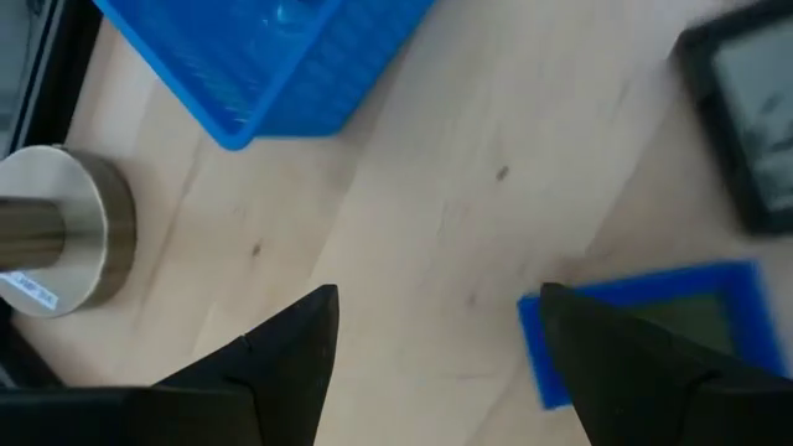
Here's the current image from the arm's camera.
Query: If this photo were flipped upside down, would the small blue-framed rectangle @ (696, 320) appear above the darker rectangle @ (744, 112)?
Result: yes
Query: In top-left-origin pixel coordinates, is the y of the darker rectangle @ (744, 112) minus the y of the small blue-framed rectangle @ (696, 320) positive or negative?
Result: negative
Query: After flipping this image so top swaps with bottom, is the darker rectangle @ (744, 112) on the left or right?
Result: right
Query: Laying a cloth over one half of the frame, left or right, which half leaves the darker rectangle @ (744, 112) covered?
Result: right
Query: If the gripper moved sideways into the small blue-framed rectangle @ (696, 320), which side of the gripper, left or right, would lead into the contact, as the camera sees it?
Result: right
